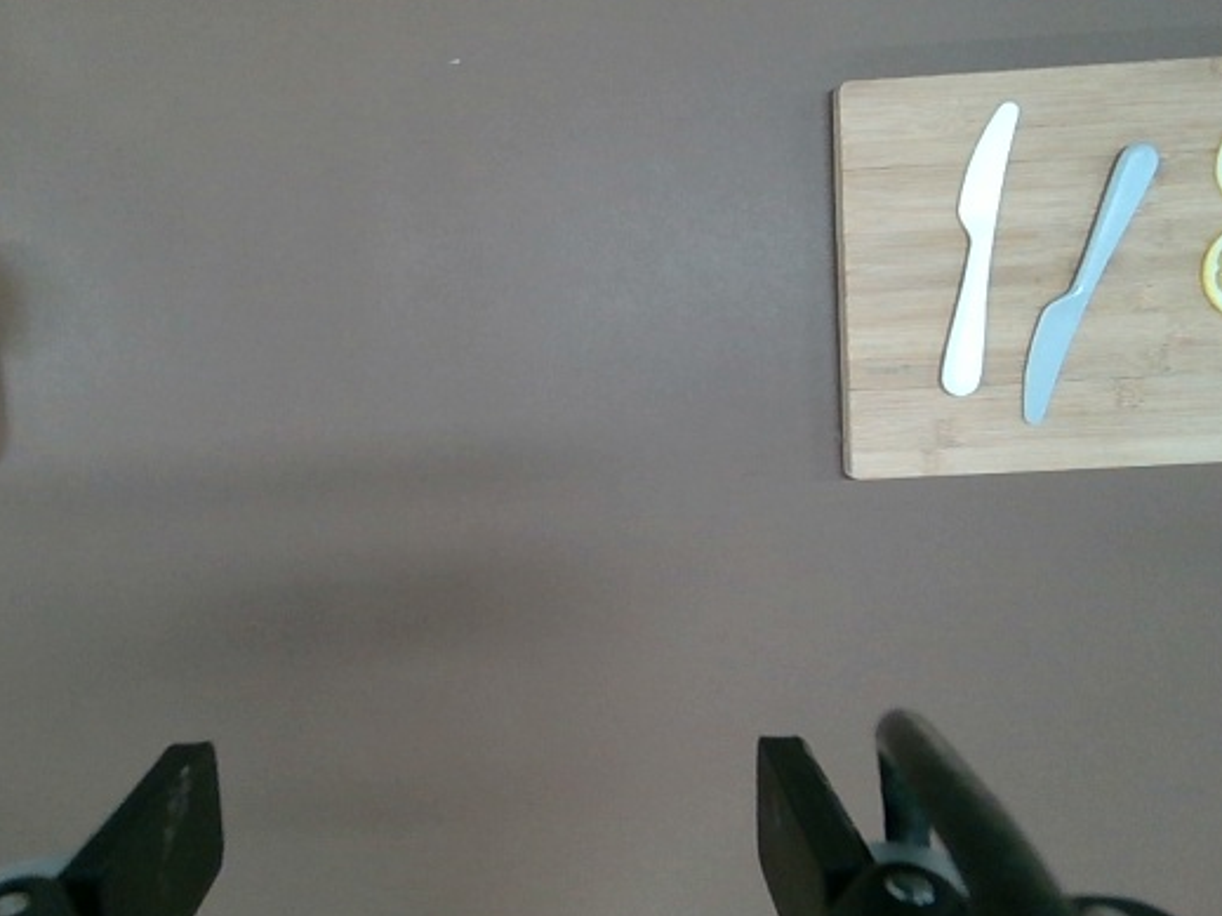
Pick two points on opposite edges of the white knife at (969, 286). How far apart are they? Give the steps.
Actual size ≈ 16.7 cm
Endpoints: (954, 394), (995, 112)
Apparent size = √((995 − 954)² + (394 − 112)²) = 285 px
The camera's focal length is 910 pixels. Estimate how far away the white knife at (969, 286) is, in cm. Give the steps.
Depth = focal length × actual size ÷ apparent size = 910 × 16.7 ÷ 285 = 53.3 cm
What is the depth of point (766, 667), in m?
0.580
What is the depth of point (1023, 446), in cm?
54.8
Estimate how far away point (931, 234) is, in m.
0.540
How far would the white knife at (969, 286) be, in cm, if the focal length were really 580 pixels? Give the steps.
Depth = focal length × actual size ÷ apparent size = 580 × 16.7 ÷ 285 = 34.0 cm
